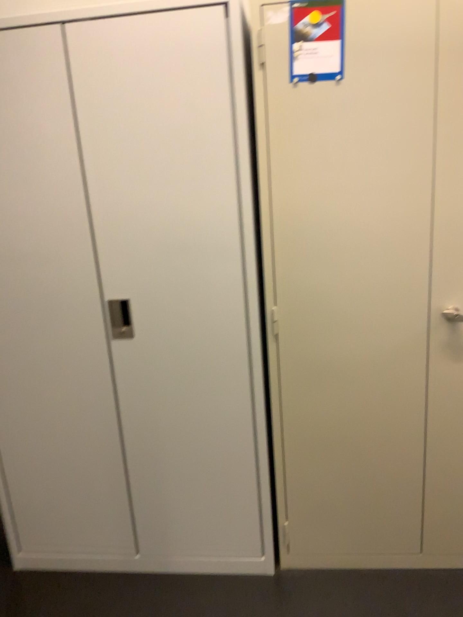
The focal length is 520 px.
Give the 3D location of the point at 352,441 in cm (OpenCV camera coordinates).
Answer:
(41, 47, 174)

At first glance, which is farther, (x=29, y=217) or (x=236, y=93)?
(x=29, y=217)

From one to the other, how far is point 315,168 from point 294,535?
127 centimetres

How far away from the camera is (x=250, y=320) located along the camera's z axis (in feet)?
5.65

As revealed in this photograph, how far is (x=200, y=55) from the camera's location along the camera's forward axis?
144cm

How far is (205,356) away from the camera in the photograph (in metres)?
1.67

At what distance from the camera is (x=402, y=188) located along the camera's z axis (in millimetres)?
1509

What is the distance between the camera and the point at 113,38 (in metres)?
1.46

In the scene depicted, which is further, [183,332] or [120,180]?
[183,332]

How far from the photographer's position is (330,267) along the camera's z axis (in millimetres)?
1586

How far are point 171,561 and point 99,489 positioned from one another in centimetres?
37

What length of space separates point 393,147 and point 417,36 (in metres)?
0.29

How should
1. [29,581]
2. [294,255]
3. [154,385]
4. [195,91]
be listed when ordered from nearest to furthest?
1. [195,91]
2. [294,255]
3. [154,385]
4. [29,581]

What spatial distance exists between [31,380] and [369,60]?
1.46 m

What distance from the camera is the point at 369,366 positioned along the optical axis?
5.46ft

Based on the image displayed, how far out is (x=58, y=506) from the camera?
6.22 feet

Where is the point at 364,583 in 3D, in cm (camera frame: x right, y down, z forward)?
(47, 99, 181)

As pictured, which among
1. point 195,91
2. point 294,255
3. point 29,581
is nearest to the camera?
point 195,91

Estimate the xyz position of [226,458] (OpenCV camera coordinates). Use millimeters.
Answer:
(-13, 536, 1768)

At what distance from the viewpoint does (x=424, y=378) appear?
1662mm

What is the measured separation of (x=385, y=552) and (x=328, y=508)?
0.87 ft

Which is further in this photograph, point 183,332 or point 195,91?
point 183,332

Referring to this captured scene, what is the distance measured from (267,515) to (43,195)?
1314 millimetres
